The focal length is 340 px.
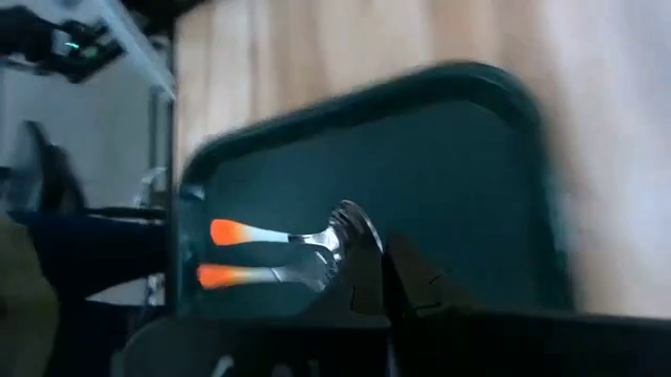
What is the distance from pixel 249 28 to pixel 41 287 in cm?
58.8

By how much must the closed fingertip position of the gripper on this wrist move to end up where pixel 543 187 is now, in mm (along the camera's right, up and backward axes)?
(109, 20, -88)

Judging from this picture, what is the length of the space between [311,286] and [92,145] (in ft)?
7.457

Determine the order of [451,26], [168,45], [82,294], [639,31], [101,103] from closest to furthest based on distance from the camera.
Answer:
[639,31] < [451,26] < [168,45] < [82,294] < [101,103]

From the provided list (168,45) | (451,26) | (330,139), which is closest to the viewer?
(451,26)

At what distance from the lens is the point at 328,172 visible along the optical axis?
0.292 m

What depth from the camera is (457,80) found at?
0.234m

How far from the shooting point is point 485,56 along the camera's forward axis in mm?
232

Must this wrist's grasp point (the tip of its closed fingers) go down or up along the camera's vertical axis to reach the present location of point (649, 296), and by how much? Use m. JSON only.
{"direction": "down", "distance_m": 0.037}

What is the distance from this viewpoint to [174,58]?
443mm

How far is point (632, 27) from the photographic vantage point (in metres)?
0.191

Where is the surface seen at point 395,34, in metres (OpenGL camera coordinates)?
(0.046, 0.126, -0.272)

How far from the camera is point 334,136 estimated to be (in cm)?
29.2

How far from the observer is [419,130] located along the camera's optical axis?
0.827 ft

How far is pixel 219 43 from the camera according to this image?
0.394m

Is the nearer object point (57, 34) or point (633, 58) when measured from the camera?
point (633, 58)

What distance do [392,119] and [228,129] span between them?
192 mm

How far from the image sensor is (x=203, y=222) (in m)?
0.372

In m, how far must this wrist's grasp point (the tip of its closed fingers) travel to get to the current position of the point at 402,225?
0.148

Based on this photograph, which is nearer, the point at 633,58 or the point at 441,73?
the point at 633,58

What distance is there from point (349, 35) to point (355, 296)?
0.918 feet

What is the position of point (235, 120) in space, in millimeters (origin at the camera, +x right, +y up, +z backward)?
(-110, 75, -364)

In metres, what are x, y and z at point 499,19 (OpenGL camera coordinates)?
(0.110, 0.117, -0.230)

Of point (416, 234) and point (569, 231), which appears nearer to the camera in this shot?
point (569, 231)

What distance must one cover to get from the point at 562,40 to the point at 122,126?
2144mm

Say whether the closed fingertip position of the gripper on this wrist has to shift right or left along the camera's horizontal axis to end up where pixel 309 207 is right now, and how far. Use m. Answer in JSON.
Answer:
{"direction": "left", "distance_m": 0.035}

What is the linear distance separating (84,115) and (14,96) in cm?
102.9
